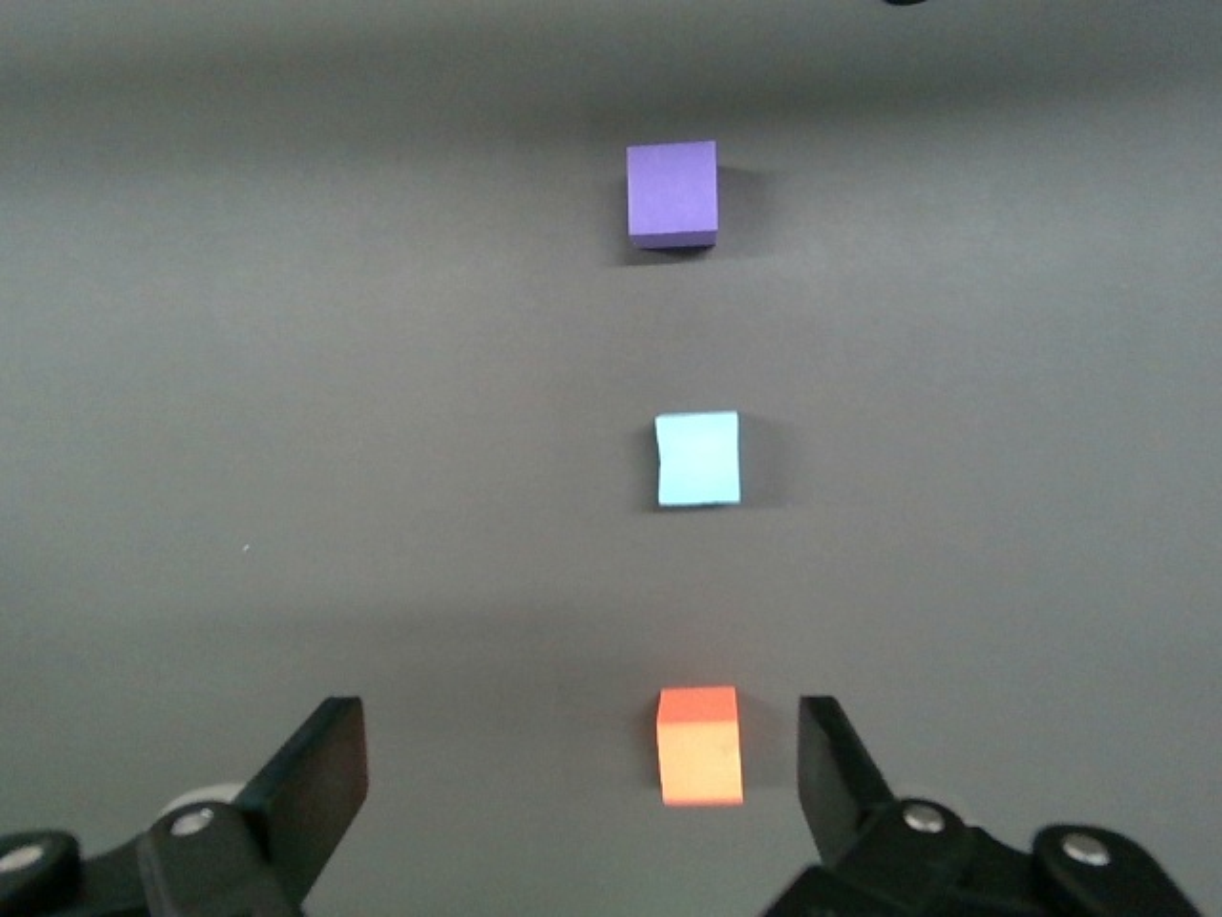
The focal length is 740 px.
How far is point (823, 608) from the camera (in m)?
0.59
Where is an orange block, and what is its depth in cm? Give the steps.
Pixel: (697, 717)
Edge pixels: (696, 689), (701, 805)
Apparent size = sqrt((701 - 696)^2 + (805 - 689)^2) = 116 px
Actual size ≈ 8.6 cm
Distance = focal length * actual size / apparent size = 740 * 8.6 / 116 = 54.9 cm
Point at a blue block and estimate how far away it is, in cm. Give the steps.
Pixel: (697, 444)
Edge pixels: (696, 412), (701, 504)
Apparent size = sqrt((701 - 696)^2 + (504 - 412)^2) = 92 px
Actual size ≈ 6.8 cm
Distance = focal length * actual size / apparent size = 740 * 6.8 / 92 = 54.7 cm
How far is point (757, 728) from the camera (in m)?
0.60
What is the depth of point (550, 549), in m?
0.61
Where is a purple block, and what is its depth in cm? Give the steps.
Pixel: (673, 176)
Edge pixels: (629, 196), (717, 193)
Apparent size = sqrt((717 - 629)^2 + (196 - 193)^2) = 88 px
Actual size ≈ 6.0 cm
Distance = focal length * actual size / apparent size = 740 * 6.0 / 88 = 50.5 cm
